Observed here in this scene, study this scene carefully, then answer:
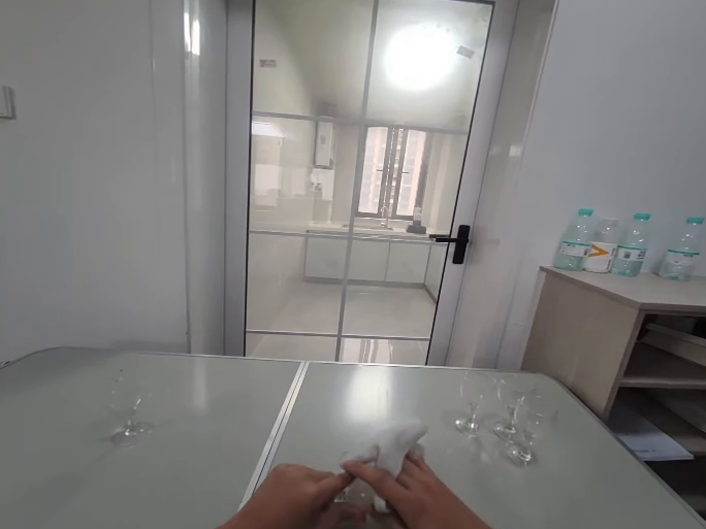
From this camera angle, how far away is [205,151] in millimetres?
968

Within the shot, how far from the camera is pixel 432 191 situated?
134.40 inches

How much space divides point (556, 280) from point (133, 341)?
46.98 inches

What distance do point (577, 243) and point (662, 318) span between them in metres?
0.382

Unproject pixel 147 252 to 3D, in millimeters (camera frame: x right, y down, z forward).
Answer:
(-540, -45, 894)

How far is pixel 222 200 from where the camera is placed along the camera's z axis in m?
1.040

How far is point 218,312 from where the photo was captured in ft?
3.914

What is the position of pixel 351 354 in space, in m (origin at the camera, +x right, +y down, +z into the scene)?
(-0.004, 1.526, 4.215)

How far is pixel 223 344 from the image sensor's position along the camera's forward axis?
1240mm

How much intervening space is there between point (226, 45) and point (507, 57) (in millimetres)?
774

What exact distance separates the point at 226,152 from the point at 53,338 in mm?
873

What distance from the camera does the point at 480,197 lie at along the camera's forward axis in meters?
0.980

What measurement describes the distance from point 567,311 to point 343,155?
2840mm

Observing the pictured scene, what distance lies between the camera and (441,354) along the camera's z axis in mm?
1198

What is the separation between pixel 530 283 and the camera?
88.0cm

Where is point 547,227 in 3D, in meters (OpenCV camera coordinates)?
(0.525, -0.131, 0.816)

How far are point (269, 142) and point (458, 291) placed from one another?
2.679 m

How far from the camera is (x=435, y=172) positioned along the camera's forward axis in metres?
3.293
